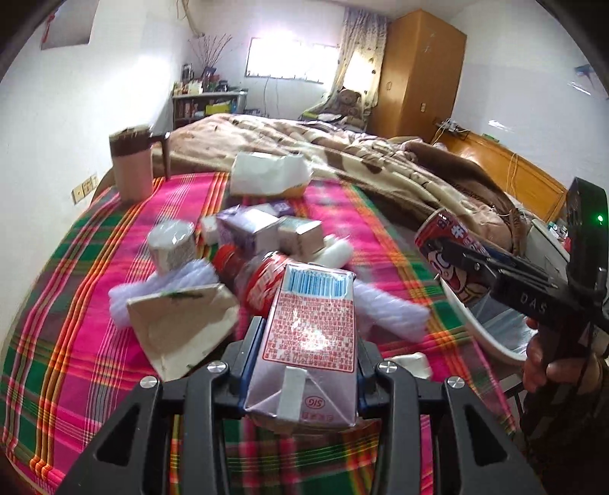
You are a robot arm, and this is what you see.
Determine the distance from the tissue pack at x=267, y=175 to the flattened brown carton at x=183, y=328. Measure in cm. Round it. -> 28 centimetres.
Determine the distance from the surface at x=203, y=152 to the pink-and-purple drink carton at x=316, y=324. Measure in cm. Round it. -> 74 centimetres.
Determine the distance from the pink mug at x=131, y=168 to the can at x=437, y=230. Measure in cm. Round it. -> 45 centimetres.
